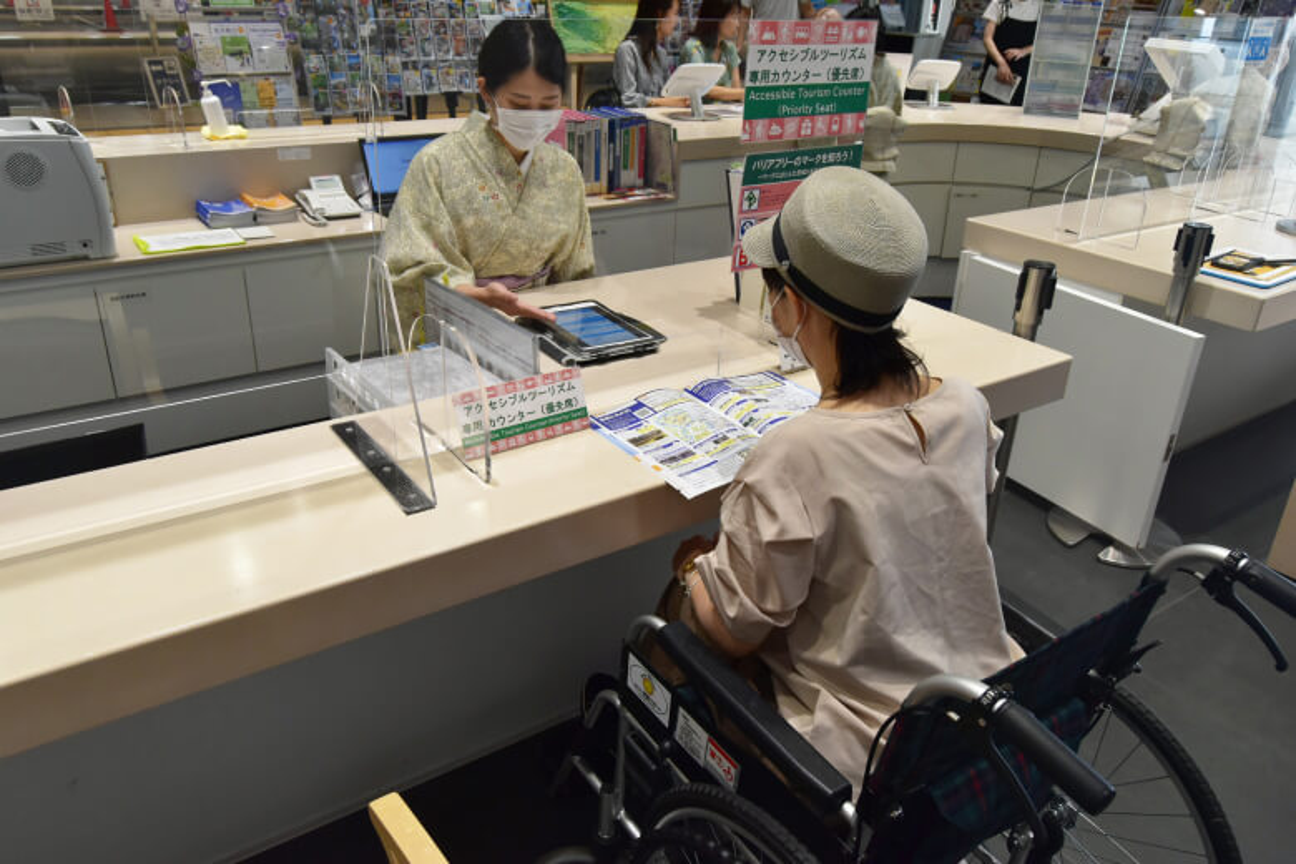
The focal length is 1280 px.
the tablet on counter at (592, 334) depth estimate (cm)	241.2
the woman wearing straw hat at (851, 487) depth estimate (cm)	159.1
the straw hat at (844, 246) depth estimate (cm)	161.0
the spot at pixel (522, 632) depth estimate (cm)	231.7
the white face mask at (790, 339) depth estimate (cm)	177.5
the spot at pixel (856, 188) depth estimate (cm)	163.4
